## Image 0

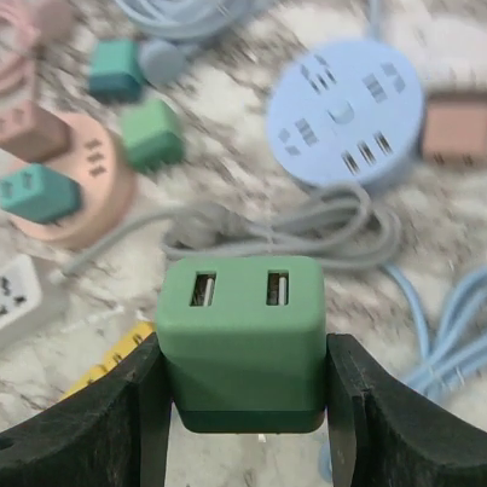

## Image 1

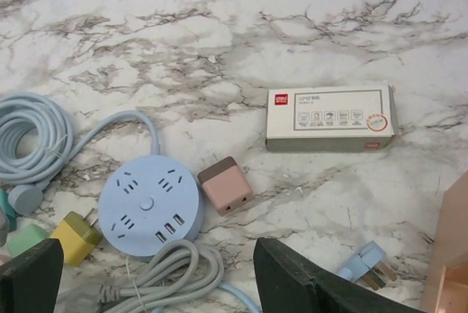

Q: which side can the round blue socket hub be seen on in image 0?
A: Right
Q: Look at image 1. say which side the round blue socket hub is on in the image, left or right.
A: Left
